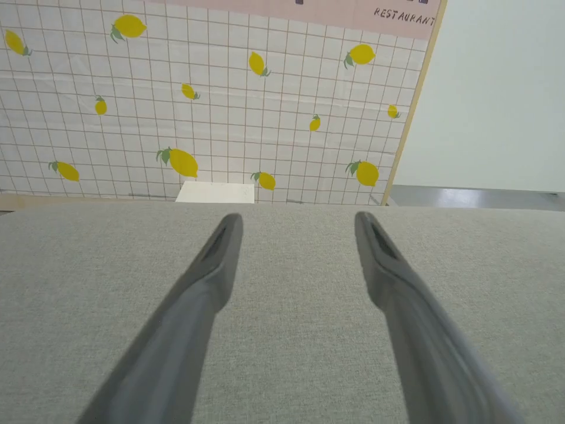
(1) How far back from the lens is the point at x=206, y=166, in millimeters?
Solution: 879 millimeters
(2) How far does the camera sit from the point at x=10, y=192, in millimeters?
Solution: 859 millimeters
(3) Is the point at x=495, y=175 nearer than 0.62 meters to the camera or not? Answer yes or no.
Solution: no
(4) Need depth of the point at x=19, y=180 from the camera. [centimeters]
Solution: 84.1 centimeters
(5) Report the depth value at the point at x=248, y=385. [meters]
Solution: 0.198 meters
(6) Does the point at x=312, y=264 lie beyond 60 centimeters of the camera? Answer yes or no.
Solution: no
